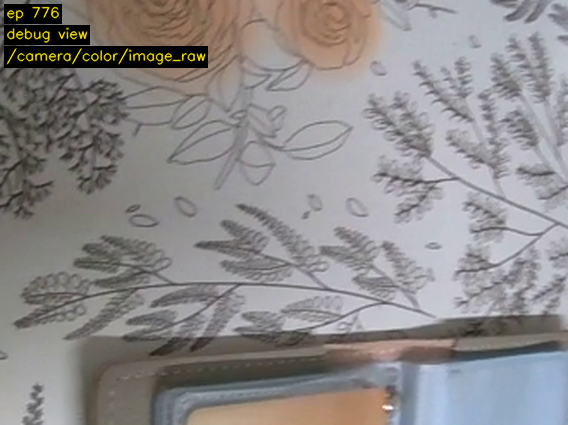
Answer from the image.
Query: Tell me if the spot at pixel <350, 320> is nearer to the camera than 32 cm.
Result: yes
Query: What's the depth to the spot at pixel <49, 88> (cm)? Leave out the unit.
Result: 13.2
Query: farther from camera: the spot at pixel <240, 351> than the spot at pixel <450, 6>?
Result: no
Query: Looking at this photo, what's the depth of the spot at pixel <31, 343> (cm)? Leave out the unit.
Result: 13.0
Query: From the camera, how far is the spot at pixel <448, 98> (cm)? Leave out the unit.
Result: 19.2
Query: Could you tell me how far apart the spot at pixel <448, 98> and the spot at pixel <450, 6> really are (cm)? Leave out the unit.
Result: 2.6
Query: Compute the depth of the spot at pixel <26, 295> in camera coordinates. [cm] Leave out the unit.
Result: 12.9
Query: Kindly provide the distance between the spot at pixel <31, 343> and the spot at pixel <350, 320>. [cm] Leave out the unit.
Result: 8.0
